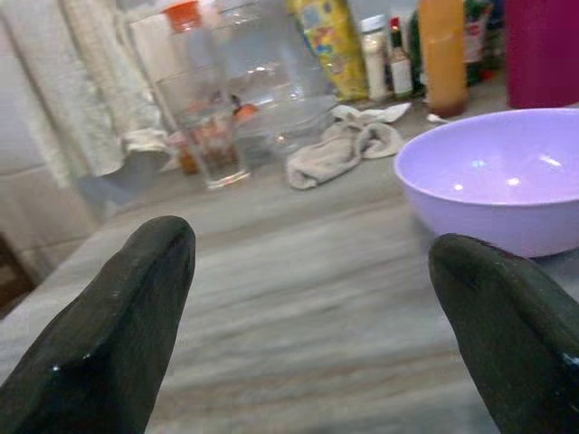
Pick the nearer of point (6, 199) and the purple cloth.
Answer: can't see any purple cloth
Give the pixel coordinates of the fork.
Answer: not visible
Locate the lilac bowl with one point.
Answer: (498, 172)
